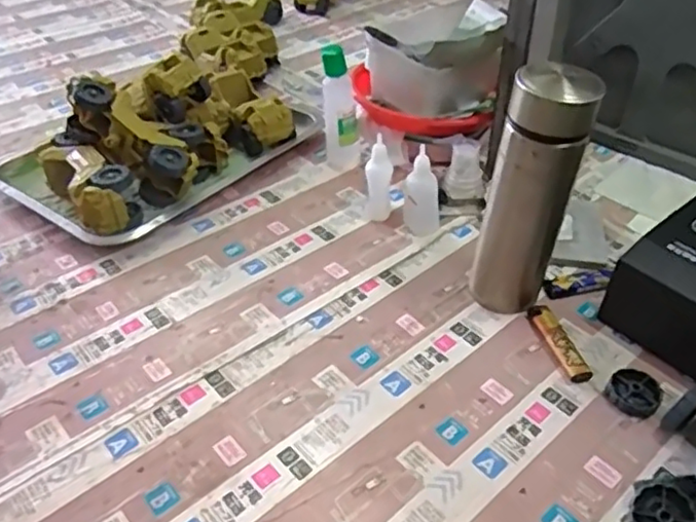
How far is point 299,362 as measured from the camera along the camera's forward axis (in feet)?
1.776

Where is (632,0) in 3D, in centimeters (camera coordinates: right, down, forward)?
(30.9, -28.2, 70.5)

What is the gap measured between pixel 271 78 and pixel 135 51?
0.278 meters

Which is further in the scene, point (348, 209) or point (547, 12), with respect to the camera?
point (348, 209)

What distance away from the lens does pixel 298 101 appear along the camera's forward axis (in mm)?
948

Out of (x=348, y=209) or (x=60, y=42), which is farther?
(x=60, y=42)

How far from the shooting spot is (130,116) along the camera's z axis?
2.434 feet

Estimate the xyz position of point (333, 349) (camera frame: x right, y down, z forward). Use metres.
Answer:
(-0.012, 0.075, 0.550)

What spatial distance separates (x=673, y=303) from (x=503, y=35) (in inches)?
12.28

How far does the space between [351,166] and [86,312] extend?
347mm

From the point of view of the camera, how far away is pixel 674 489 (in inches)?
16.24

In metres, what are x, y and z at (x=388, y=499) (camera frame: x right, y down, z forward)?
(0.028, 0.165, 0.449)

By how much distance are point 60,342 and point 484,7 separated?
2.033 ft

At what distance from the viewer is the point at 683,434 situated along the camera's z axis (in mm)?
489

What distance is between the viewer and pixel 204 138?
0.746m

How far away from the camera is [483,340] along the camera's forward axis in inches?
22.06

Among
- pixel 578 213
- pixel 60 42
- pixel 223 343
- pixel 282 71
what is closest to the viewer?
pixel 223 343

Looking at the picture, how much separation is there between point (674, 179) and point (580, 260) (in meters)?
0.216

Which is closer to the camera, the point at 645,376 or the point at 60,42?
the point at 645,376

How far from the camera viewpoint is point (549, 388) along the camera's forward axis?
52.2 centimetres

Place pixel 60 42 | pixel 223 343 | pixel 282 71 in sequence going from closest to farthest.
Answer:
pixel 223 343, pixel 282 71, pixel 60 42

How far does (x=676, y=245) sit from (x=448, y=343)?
0.666 feet

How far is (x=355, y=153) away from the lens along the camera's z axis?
0.777 m
